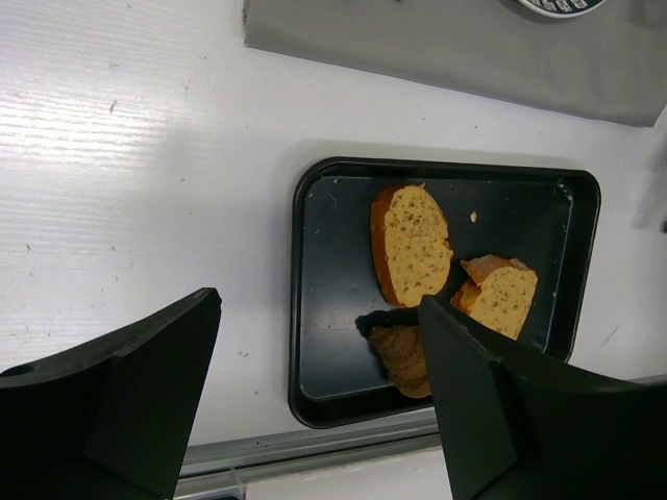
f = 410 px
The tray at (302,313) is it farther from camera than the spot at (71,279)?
yes
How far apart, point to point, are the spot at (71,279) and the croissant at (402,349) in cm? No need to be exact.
about 27cm
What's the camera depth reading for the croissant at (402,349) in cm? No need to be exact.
about 37cm
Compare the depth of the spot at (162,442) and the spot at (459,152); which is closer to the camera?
the spot at (162,442)
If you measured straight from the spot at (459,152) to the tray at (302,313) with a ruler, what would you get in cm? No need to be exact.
about 21cm
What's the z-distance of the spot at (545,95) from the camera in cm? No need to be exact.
about 39cm
